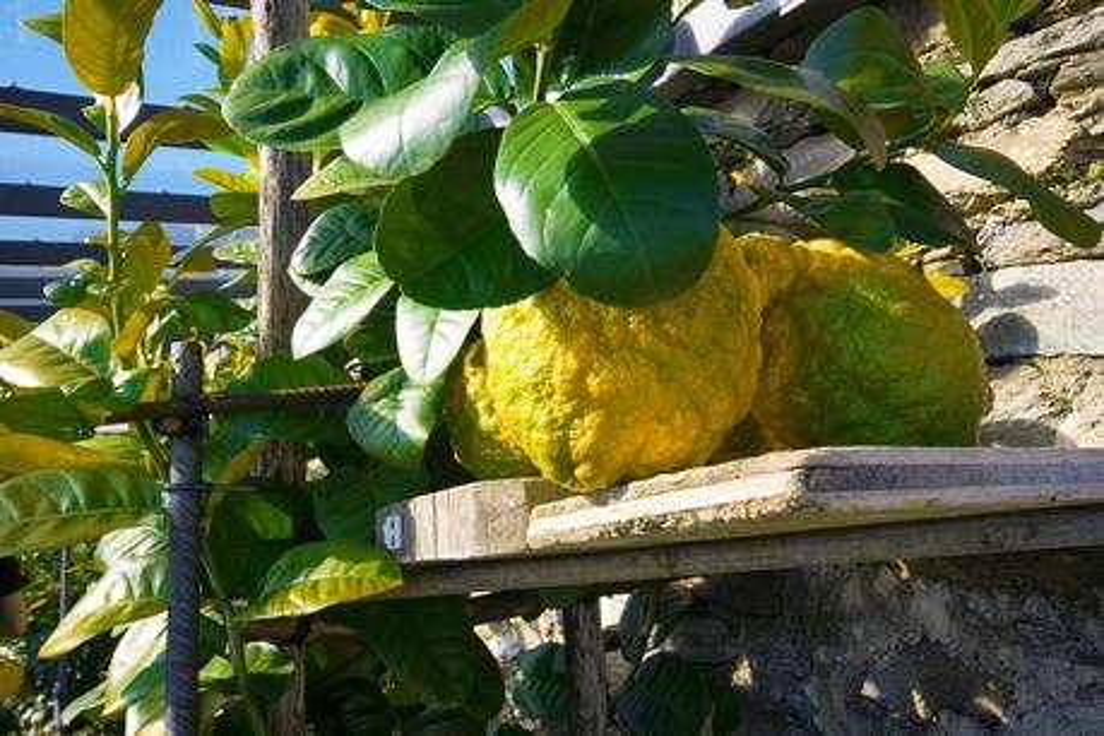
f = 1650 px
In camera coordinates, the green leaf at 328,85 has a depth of 80.9 centimeters.
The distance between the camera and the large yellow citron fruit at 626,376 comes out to 70.9 centimeters.
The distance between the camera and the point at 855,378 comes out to 76.0 centimeters.
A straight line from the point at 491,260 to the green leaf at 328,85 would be 14.0 centimeters long.
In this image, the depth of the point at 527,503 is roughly 74.9 centimeters.
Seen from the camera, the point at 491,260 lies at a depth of 74.2 centimeters.
